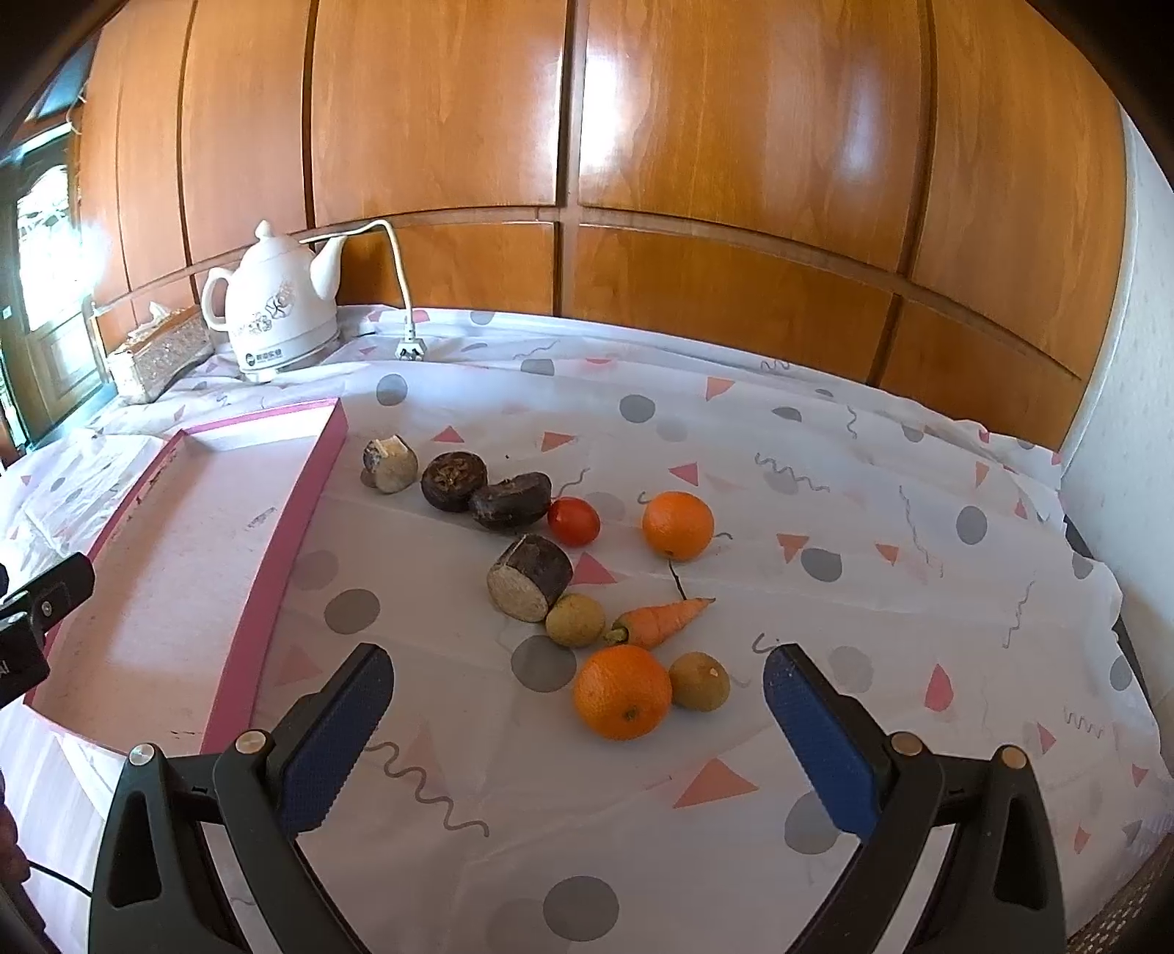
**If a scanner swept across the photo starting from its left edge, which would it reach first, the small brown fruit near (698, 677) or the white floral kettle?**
The white floral kettle.

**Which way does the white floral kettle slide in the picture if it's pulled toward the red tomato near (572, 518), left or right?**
Right.

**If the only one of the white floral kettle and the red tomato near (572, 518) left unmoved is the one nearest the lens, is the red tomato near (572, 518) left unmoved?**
Yes.

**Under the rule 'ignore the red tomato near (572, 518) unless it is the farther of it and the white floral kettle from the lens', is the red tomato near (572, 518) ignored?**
Yes.

